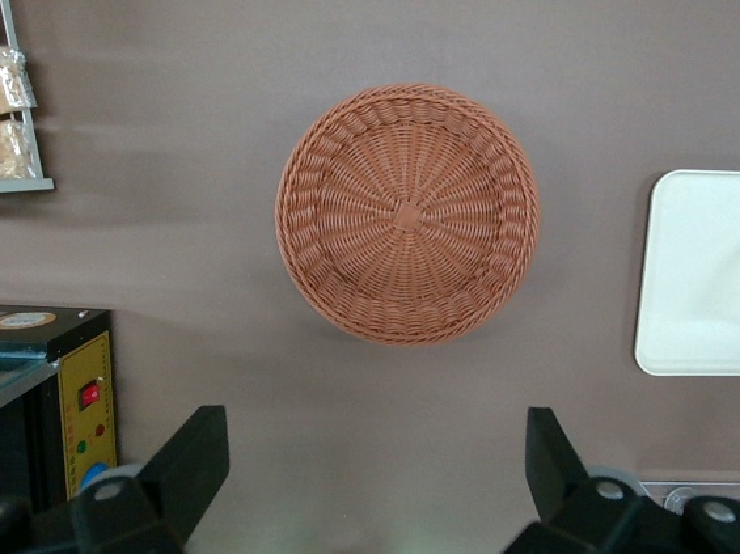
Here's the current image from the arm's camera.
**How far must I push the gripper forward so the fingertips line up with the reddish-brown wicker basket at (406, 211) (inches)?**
17.7 in or so.

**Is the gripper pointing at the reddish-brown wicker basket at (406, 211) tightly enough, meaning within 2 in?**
Yes.

